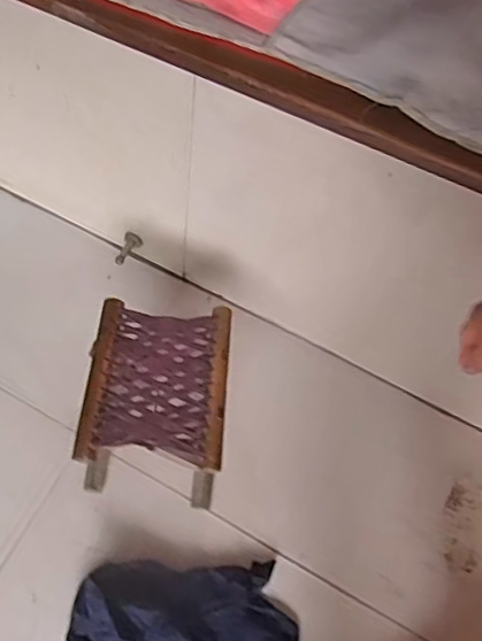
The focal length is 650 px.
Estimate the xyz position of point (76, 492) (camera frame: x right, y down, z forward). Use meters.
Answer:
(-0.307, 0.312, 1.246)

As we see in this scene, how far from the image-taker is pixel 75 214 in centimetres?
147.4

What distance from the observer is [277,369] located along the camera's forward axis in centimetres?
141.3

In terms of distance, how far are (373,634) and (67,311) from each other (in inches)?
33.14

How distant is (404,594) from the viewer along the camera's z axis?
124.3cm

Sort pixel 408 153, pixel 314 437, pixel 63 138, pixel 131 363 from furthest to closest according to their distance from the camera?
pixel 314 437, pixel 63 138, pixel 131 363, pixel 408 153

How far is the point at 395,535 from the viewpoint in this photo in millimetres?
1287

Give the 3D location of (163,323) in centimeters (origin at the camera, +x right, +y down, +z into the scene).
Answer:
(-13.5, 0.2, 113.6)

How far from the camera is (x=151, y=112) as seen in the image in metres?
1.064

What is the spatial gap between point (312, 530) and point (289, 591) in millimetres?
112

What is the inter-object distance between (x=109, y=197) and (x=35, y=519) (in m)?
0.632

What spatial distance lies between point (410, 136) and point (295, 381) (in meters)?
0.683

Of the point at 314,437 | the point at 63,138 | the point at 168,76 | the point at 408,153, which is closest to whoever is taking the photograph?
the point at 408,153

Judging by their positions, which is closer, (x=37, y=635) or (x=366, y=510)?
(x=37, y=635)

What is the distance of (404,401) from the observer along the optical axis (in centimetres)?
140.5

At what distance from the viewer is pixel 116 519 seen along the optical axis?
124.3 centimetres

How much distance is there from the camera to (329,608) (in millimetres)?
1222

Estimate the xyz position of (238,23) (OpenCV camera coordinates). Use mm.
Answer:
(-3, -414, 866)

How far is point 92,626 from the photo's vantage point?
1108 millimetres

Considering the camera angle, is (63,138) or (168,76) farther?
(63,138)

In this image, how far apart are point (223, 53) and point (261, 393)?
74.0cm

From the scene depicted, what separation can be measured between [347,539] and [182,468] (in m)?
0.326

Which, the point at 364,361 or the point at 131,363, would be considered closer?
the point at 131,363
